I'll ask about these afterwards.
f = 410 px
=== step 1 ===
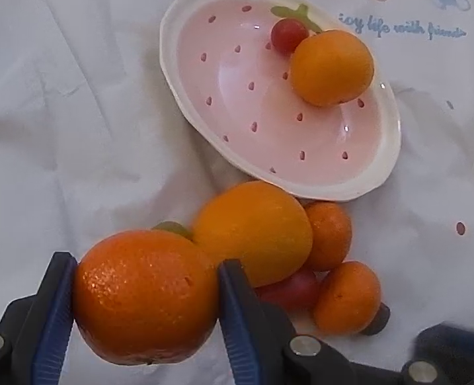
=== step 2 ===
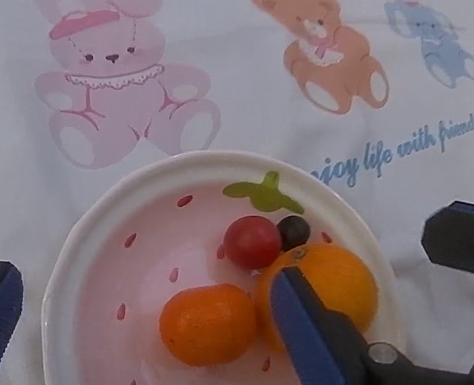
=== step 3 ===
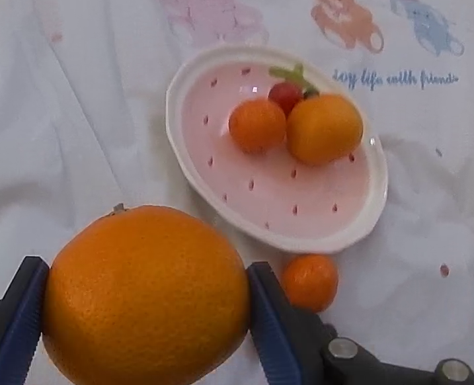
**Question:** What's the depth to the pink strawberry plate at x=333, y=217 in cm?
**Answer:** 32.4

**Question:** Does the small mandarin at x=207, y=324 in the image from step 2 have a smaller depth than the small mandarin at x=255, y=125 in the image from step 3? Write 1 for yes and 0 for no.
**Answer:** 1

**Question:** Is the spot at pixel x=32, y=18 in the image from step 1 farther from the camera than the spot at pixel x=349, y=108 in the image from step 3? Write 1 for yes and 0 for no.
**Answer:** 0

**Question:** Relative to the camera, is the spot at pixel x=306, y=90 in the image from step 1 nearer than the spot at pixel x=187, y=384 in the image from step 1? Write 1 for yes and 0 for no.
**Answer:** 0

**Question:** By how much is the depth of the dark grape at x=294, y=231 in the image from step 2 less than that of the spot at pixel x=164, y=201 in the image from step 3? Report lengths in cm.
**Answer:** 4.1

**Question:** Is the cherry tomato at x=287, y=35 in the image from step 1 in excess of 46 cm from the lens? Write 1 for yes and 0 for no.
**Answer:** 0

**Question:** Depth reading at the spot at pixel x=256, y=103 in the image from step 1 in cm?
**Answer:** 29.4

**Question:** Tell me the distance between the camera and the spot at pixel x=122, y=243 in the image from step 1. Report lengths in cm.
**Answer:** 10.5

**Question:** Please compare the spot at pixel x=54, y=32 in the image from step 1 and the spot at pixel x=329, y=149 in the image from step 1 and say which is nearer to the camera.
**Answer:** spot at pixel x=54, y=32 in the image from step 1

